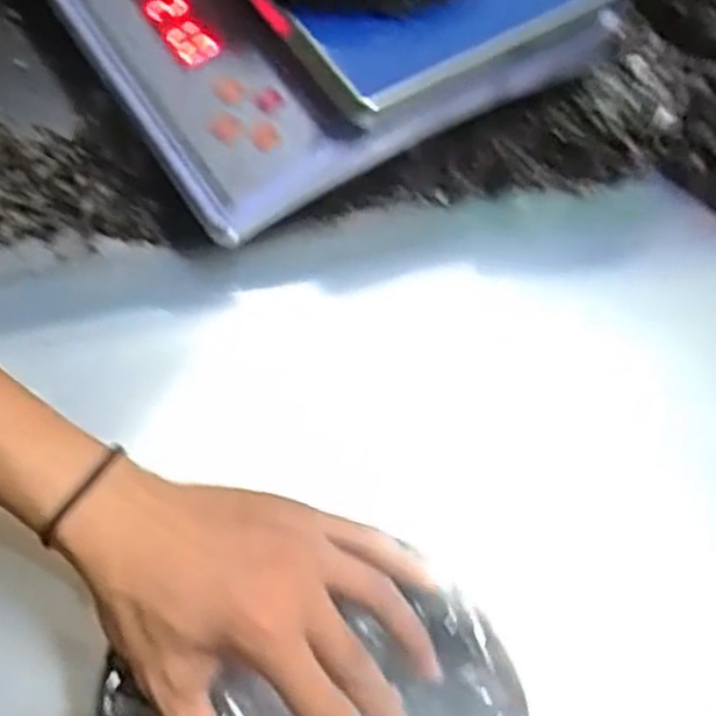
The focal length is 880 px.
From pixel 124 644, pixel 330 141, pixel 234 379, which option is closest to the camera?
pixel 124 644

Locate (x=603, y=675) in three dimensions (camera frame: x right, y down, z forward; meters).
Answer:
(0.140, 0.183, 0.525)

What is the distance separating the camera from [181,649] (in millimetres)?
344

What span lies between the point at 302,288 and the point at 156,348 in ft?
0.335

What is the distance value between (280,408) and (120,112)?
0.219 meters

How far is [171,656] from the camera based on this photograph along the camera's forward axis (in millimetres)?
345

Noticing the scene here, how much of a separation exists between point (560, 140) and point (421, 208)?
0.375ft

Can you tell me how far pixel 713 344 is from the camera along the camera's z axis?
559 mm

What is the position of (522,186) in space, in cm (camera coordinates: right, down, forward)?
(11.0, -11.7, 61.3)

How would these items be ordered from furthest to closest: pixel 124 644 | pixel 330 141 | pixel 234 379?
1. pixel 234 379
2. pixel 330 141
3. pixel 124 644

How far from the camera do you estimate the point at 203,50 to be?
1.806 ft

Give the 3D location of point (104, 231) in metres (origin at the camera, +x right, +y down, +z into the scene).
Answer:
(-0.164, -0.081, 0.550)

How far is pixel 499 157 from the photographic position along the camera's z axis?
1.998 ft

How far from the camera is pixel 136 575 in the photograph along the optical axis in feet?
1.147

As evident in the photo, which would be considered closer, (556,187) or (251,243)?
(251,243)

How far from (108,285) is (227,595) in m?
0.265

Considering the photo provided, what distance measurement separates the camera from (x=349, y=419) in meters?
0.577

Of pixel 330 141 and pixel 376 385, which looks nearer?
pixel 330 141

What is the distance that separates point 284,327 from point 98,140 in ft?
0.573

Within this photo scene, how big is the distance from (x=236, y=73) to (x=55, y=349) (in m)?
0.206

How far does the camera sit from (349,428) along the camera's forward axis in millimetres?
579

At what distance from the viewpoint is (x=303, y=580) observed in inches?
14.14

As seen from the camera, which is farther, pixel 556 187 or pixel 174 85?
pixel 556 187
